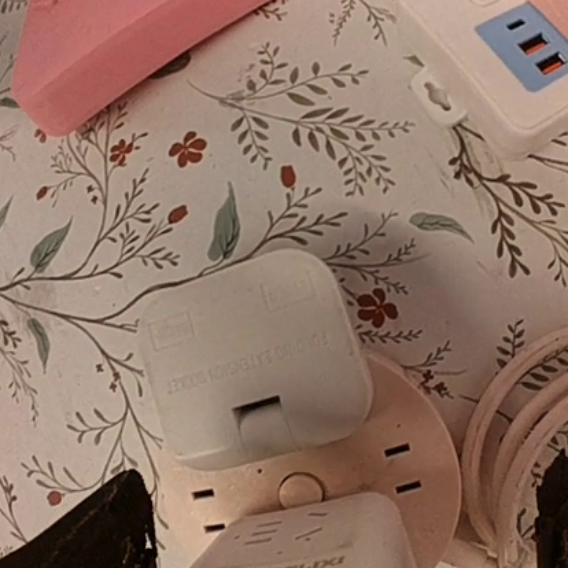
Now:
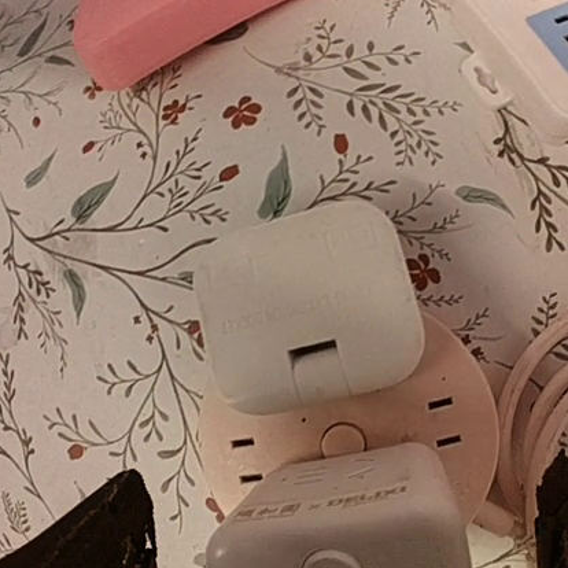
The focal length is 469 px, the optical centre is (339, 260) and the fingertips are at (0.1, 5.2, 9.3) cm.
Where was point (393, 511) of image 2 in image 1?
out of view
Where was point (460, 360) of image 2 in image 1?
[415, 404]
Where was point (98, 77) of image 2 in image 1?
[40, 125]
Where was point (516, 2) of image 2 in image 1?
[465, 10]
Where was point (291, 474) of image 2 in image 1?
[246, 529]
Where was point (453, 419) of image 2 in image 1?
[412, 464]
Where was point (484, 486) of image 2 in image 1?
[449, 530]
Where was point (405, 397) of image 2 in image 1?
[360, 445]
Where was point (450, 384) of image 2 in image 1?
[406, 430]
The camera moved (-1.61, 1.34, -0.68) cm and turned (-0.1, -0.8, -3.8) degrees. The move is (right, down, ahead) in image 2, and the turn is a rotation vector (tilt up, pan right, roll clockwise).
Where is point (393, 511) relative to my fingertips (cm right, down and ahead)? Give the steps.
Same point in image 1: out of view, so can't triangulate
Depth by eye ~ 8.1 cm
Right of the camera ~ 1.0 cm
Down from the camera ~ 4.8 cm
Offset = (right, down, depth) - fingertips = (1.0, 4.8, 8.1) - (0.1, 5.2, 9.3) = (0.9, -0.4, -1.2) cm
Would closing now pinch that exact spot? yes
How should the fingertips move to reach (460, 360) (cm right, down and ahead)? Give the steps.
Same point in image 1: (415, 404)
Lens distortion: small
Corrected for the turn = (415, 404) rotated by (0.1, 0.8, 3.8) degrees = (412, 408)
Disparity in x = 412 - 460 = -48 px
Pixels from centre = 412 - 339 = 73 px
Depth = (focal length * move right - pixels from centre * move ahead) / disparity = (469 * (-1.61) - 73 * (-0.68)) / (-48) = (-755.09 - (-49.64)) / (-48) = -705.45 / (-48) = 14.7 cm
Right of the camera = (x - centre x) * depth / focal length = (460 - 339) * 14.7 / 469 = 3.8 cm
Down from the camera = (y - centre y) * depth / focal length = (360 - 260) * 14.7 / 469 = 3.1 cm
Offset = (right, down, depth) - fingertips = (3.8, 3.1, 14.7) - (0.1, 5.2, 9.3) = (3.7, -2.1, 5.4) cm
Would closing now pinch that exact spot? no
